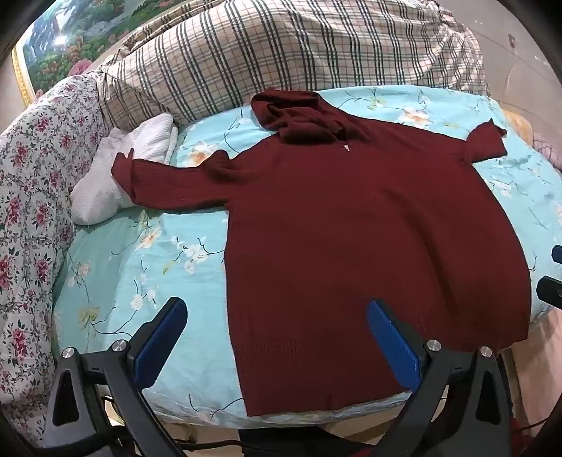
the plaid quilt at (266, 52) vs pixel (188, 294) depth delta - 5.8 inches.
the white cloth at (99, 190) camera range - 15.8 inches.
range to the dark red hooded sweater at (352, 225) - 11.1 inches.
distance between the dark red hooded sweater at (352, 225) and the plaid quilt at (266, 52) - 20.3 inches.
z offset the bed at (115, 252) from pixel (370, 266) - 4.1 inches.
the white cloth at (99, 190) to the bed at (115, 252) dist - 7.7 inches.
